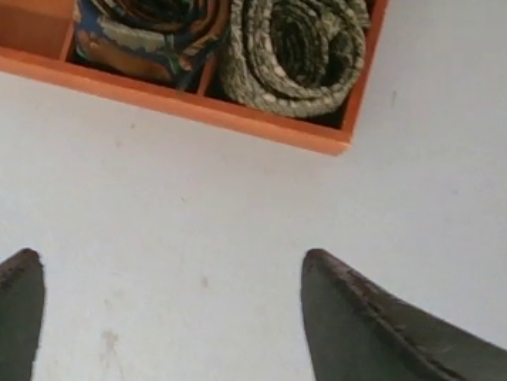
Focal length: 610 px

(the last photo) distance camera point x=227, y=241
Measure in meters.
About 0.389 metres
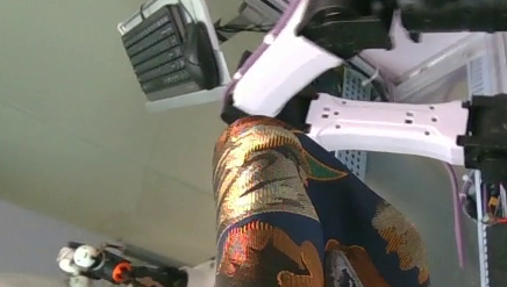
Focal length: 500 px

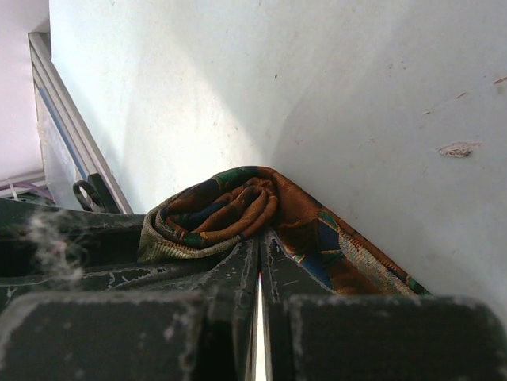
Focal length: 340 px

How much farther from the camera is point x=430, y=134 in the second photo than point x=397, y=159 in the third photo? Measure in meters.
0.452 metres
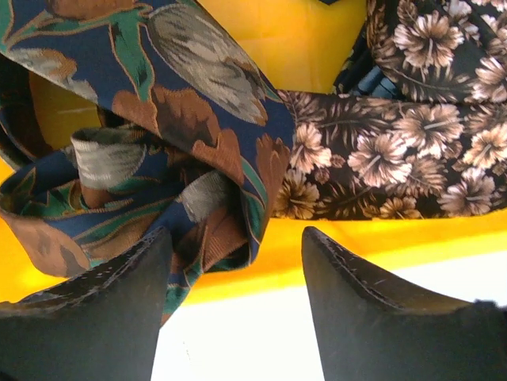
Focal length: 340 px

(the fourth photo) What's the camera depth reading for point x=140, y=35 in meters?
About 0.127 metres
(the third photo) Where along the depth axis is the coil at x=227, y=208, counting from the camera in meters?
About 0.128 metres
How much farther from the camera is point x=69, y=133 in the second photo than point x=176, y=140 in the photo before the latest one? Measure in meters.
1.419 metres
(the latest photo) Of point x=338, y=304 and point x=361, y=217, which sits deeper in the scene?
Point x=361, y=217
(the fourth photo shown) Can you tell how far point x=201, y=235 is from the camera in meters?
About 0.132 metres
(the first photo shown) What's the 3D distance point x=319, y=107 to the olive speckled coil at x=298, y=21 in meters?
About 0.059 metres
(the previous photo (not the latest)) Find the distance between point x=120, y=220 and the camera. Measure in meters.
About 0.115 metres
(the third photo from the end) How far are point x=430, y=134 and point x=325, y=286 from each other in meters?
About 0.500 metres
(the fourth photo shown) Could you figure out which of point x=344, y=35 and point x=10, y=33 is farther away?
Point x=344, y=35
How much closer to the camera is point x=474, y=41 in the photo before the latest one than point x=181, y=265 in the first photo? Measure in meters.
0.303 metres
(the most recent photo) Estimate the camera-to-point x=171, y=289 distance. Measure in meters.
About 0.134 metres
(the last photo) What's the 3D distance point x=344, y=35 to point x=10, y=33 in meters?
About 0.169 metres
